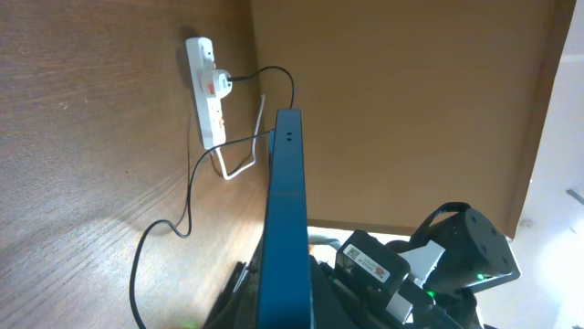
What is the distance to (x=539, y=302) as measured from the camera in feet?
8.82

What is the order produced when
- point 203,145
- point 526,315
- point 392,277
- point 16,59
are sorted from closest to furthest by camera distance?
point 392,277 → point 16,59 → point 203,145 → point 526,315

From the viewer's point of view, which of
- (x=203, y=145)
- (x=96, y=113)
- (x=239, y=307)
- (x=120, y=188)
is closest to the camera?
(x=239, y=307)

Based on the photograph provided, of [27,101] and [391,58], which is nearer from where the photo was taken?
[27,101]

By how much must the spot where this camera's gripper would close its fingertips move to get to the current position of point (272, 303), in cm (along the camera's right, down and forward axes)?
(-0.3, -0.4, -3.3)

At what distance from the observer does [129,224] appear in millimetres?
389

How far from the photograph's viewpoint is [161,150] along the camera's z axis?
0.45 m

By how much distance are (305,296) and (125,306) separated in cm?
41.7

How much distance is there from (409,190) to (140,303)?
797 mm

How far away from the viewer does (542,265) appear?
255.8 centimetres

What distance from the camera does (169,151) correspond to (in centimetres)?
47.5

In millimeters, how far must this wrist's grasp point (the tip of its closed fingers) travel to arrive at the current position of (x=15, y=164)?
292

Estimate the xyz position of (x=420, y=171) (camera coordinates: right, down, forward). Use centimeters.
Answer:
(39.2, 1.9, 90.7)

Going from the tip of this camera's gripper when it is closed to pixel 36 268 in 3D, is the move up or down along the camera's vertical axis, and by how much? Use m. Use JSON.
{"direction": "down", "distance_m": 0.062}

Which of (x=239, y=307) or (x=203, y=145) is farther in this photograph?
(x=203, y=145)

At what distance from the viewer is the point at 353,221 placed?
1.03 meters

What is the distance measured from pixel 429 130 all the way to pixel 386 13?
34.2 centimetres

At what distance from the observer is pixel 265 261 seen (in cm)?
7.1

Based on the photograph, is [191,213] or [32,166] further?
[191,213]

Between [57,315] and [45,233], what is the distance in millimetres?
86

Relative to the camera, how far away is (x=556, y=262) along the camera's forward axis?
8.270 feet

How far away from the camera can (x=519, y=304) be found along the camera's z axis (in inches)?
108.15

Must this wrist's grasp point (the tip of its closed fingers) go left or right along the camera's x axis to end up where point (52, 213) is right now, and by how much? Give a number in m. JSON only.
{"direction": "left", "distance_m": 0.235}

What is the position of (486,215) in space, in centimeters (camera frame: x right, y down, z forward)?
(60.1, 15.5, 90.9)

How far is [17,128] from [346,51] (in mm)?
751

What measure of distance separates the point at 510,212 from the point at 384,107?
0.49 metres

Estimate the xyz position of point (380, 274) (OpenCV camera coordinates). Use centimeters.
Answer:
(5.4, 6.7, 18.0)
